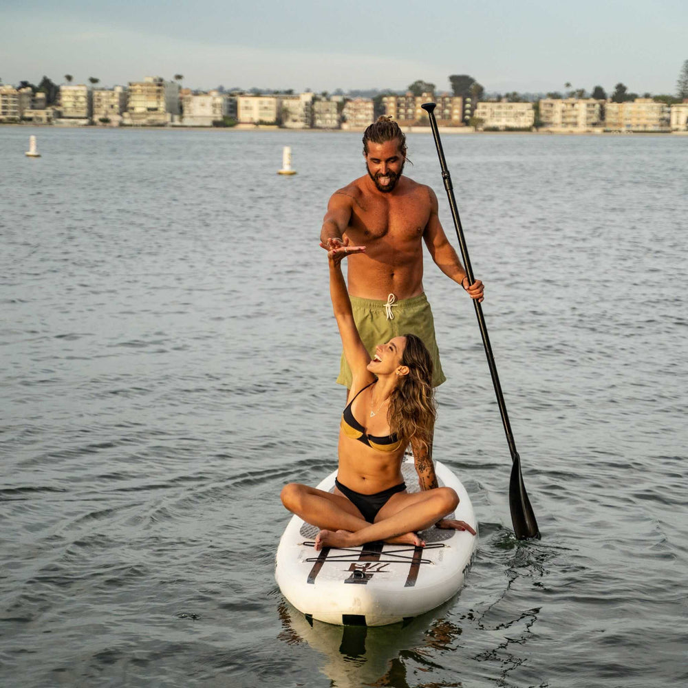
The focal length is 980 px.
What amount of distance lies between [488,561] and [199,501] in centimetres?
254

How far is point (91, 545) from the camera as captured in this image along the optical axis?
7.20 meters

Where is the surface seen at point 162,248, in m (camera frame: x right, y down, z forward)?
(-4.70, -2.46, 25.38)

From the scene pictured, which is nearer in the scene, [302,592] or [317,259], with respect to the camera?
[302,592]

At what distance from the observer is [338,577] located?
562cm

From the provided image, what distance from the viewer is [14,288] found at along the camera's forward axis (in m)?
18.4

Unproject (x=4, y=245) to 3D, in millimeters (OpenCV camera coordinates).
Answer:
(-8663, -2502, 25047)

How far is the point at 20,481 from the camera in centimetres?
845

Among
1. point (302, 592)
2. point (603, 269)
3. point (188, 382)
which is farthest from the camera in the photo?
point (603, 269)

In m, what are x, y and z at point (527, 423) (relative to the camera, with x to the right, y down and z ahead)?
(1.95, 0.85, 10.46)

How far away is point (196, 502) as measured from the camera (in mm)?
8141

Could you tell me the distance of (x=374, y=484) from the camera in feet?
20.3

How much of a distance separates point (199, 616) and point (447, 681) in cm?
165

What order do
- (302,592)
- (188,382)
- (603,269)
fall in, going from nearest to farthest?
(302,592) < (188,382) < (603,269)

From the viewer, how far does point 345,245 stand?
5.79m

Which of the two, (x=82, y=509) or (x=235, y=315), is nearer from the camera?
(x=82, y=509)

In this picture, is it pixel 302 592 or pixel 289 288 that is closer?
pixel 302 592

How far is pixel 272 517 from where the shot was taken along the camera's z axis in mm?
7793

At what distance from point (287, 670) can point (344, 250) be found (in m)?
2.40

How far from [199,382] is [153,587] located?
5569 mm

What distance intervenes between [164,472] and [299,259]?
15.8 meters

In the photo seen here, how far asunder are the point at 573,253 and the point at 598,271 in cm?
352

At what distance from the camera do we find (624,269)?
23.0m
